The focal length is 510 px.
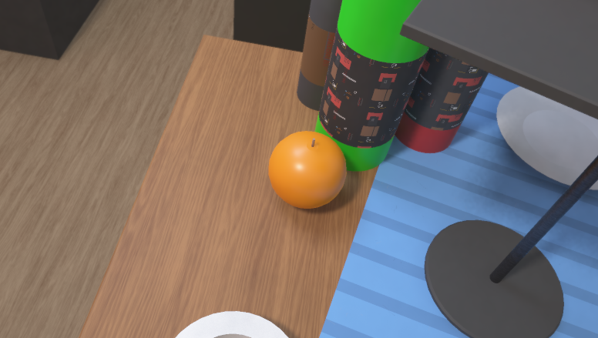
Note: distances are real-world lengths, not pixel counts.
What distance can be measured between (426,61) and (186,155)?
0.27 m

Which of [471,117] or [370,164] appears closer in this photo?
[370,164]

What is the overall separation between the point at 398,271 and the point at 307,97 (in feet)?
0.77

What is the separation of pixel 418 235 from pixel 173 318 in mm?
254

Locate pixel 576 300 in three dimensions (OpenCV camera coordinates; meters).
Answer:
(0.273, 0.129, 0.497)

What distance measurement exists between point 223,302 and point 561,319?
0.32 meters

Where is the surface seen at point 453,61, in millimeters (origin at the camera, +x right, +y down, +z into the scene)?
(151, -105, 493)

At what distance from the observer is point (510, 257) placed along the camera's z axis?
456 mm

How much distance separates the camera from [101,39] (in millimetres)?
1605

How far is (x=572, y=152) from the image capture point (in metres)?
0.62

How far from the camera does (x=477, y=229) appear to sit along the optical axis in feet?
1.73

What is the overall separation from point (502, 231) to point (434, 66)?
186 millimetres

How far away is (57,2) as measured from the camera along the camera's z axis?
57.17 inches

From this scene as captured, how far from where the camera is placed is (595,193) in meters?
0.59

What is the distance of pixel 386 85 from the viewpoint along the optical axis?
0.47 m

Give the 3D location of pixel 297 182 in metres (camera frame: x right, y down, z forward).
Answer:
(-0.002, 0.013, 0.477)

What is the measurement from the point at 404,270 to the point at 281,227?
0.13 m

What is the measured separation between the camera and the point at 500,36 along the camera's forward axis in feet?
0.82

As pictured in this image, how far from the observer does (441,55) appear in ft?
1.63
